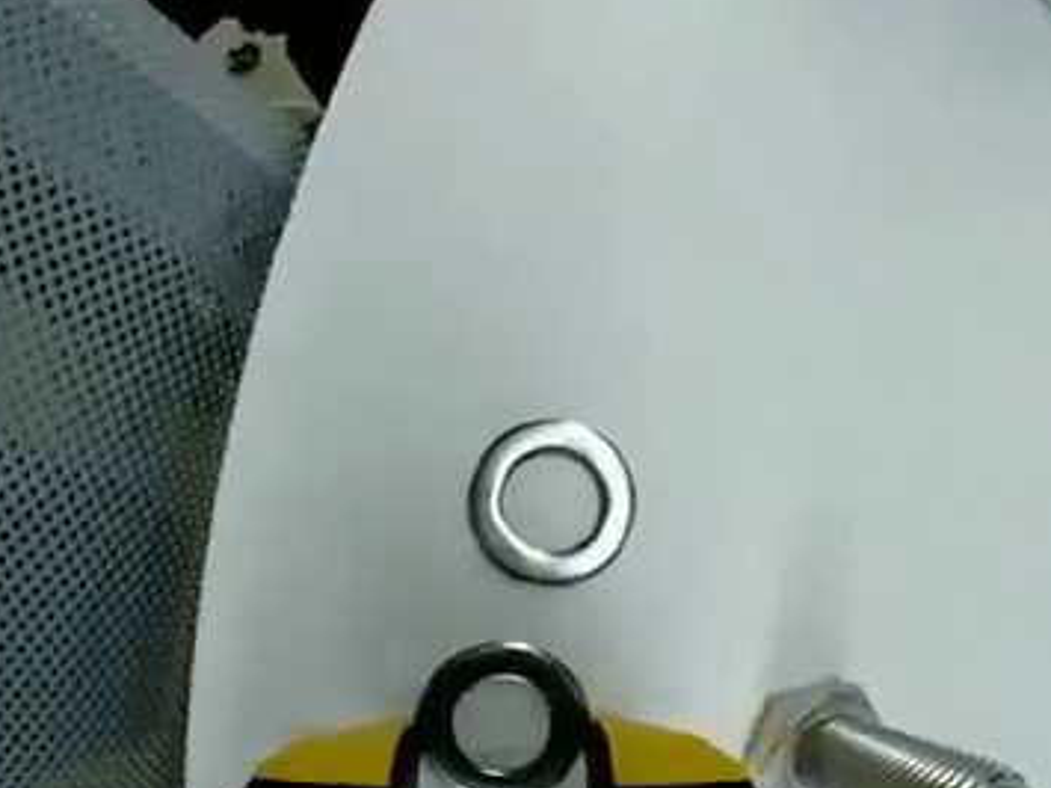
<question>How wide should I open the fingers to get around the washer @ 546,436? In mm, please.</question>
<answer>38 mm</answer>
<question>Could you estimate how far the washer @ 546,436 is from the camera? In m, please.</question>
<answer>0.144 m</answer>
